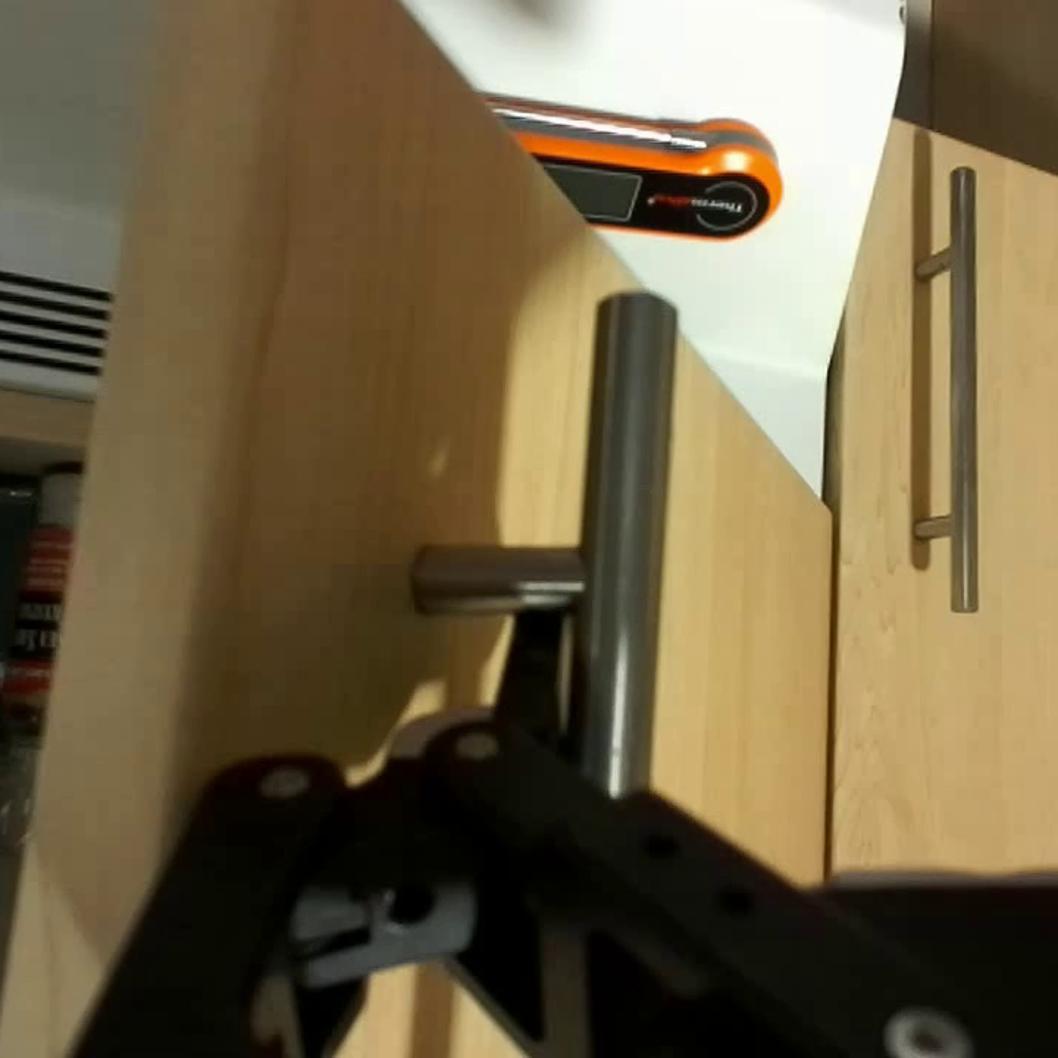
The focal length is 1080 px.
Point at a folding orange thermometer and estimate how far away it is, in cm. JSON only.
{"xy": [678, 178], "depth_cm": 36.2}
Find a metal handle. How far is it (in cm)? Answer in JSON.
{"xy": [958, 523], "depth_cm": 47.4}
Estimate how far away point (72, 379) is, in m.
0.362
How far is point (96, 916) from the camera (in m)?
0.108
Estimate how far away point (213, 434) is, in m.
0.114
